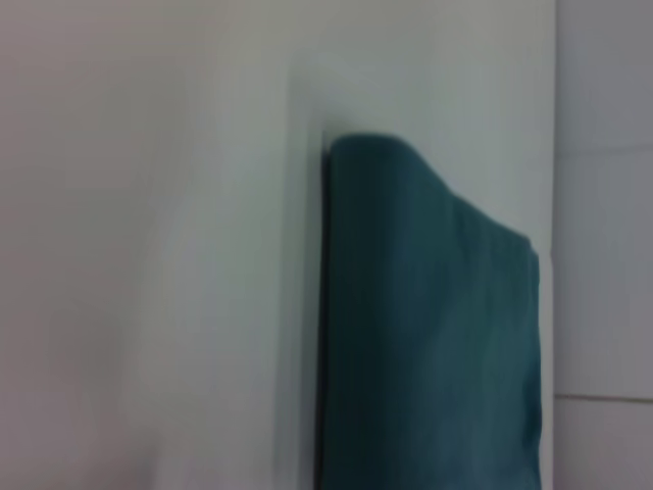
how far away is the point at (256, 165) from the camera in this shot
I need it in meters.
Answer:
0.23 m.
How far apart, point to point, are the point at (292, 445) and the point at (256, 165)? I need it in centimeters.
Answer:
11 cm.
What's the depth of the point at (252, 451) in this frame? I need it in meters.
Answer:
0.22 m.
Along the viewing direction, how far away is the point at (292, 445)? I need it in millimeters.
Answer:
240 mm.
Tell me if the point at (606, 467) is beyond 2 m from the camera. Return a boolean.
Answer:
False
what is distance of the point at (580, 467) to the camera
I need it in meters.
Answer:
0.84 m.
